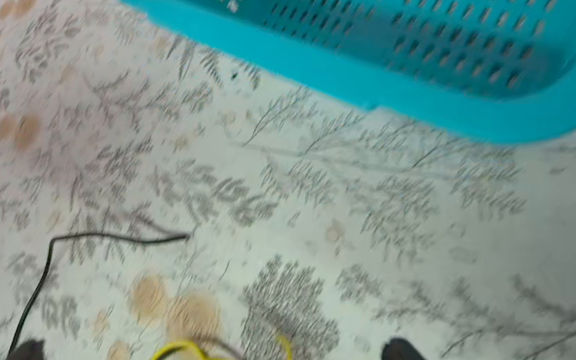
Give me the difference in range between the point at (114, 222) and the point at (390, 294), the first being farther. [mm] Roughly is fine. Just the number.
87
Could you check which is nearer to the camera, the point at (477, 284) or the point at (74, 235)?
point at (477, 284)
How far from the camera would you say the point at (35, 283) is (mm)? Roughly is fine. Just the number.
359
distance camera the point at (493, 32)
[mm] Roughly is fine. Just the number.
270
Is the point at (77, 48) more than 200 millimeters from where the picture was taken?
Yep.
